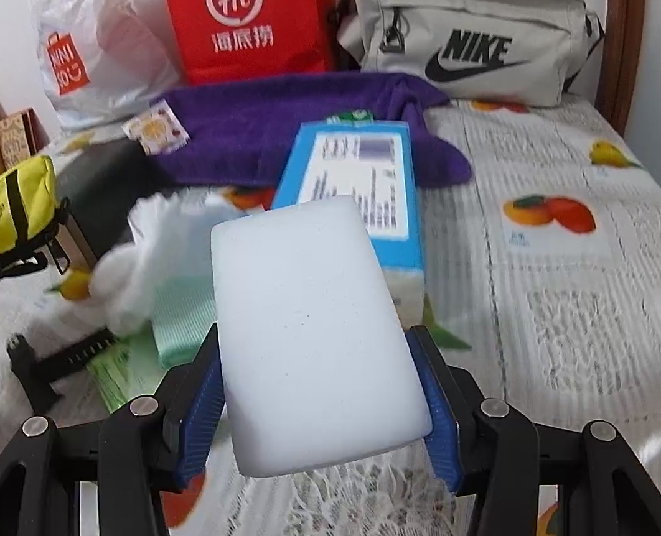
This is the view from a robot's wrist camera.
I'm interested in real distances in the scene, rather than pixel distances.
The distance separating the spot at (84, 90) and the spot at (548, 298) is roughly 63.6 cm.
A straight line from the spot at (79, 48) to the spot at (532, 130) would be 62.5 cm long.
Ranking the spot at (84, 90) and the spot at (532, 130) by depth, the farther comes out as the spot at (84, 90).
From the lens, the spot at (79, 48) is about 39.7 cm away.
